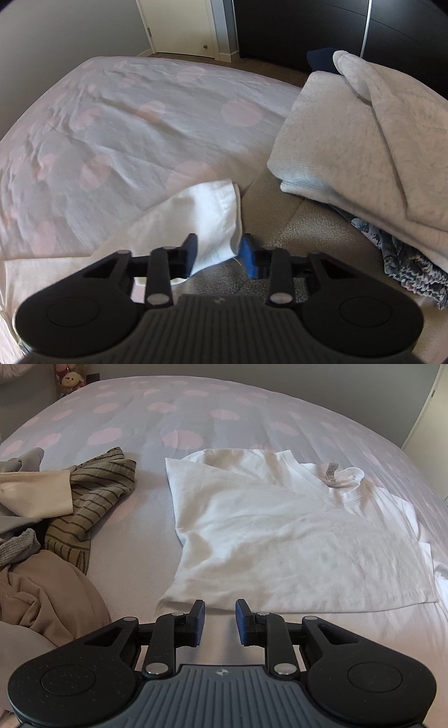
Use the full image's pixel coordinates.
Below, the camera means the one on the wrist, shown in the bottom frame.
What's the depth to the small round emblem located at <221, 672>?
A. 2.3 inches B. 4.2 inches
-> A
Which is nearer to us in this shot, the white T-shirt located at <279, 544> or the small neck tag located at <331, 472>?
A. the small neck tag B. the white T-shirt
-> B
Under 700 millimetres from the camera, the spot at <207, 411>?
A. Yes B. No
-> A
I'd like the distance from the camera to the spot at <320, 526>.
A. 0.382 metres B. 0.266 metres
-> B
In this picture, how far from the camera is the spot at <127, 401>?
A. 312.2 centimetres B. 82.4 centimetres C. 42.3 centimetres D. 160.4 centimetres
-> C
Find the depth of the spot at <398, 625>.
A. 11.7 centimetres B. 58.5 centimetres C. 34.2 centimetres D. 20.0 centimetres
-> D
